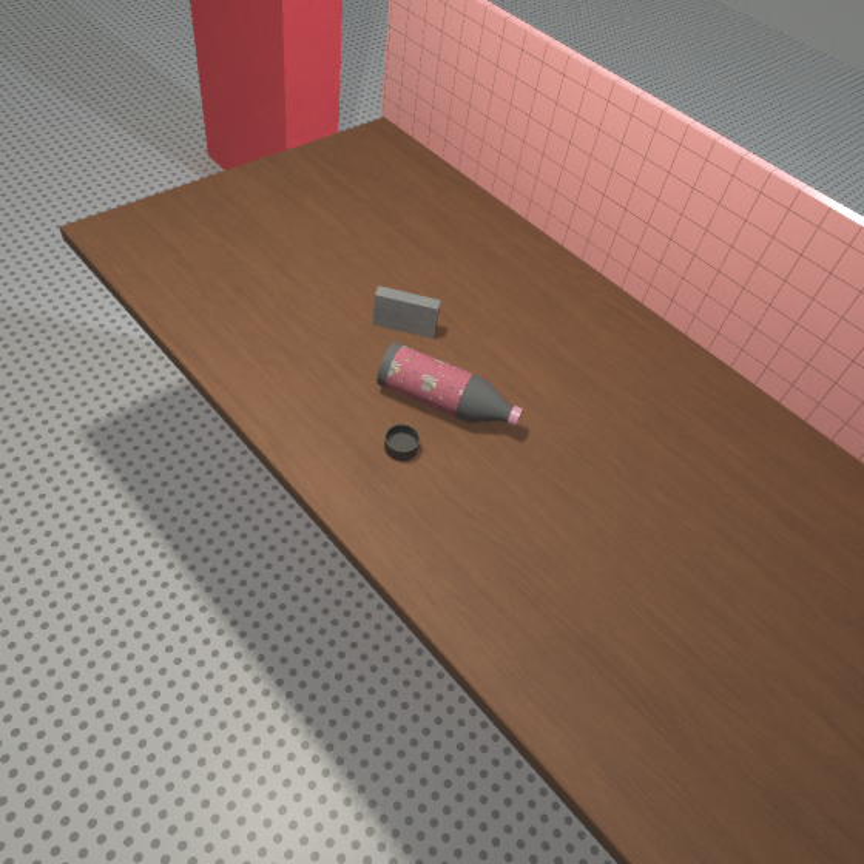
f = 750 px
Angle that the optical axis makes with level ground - 51°
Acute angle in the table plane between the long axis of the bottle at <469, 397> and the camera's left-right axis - 24°
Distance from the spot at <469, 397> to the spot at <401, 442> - 5 in
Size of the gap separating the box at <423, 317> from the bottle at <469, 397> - 3 in
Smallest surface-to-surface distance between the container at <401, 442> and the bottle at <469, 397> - 2 in
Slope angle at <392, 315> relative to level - 90°
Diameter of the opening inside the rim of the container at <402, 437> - 2 in
